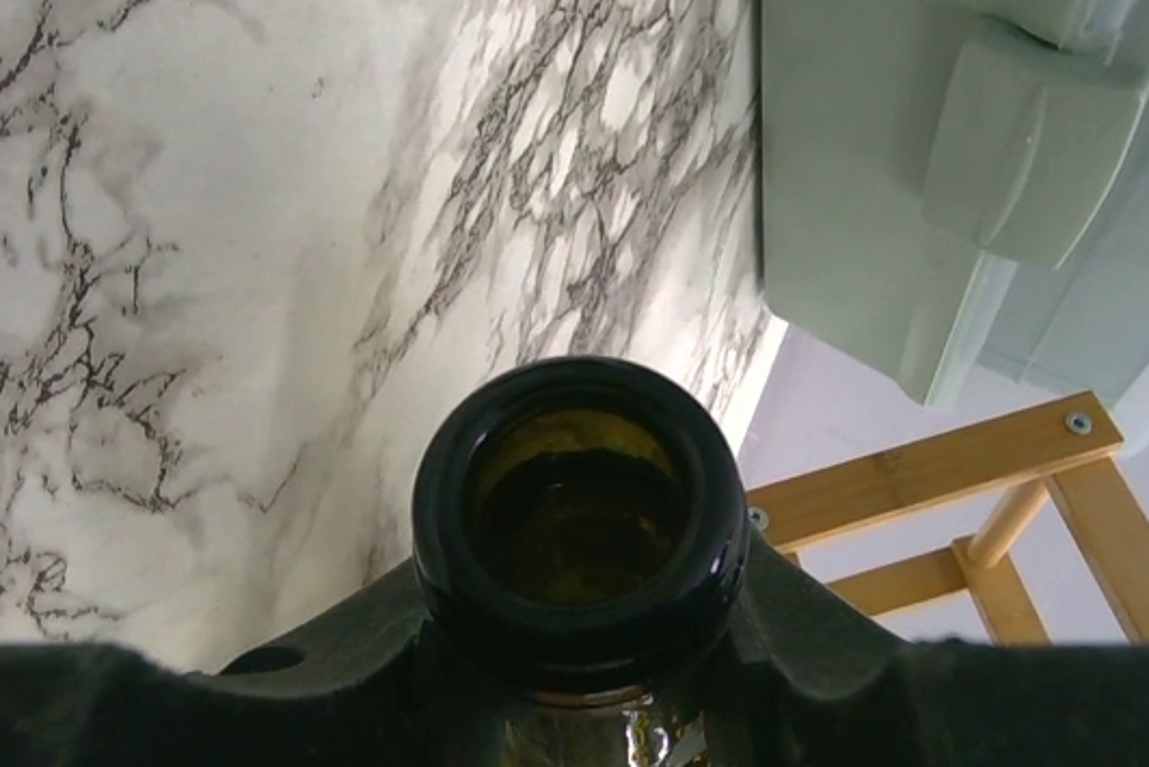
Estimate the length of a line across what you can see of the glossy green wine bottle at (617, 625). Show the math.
True span ~ 2.9 cm
Edge pixels: (441, 625), (724, 625)
Apparent span = 724 - 441 = 283 px
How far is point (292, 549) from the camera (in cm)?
20.5
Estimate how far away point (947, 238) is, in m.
0.333
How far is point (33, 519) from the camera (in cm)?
14.0
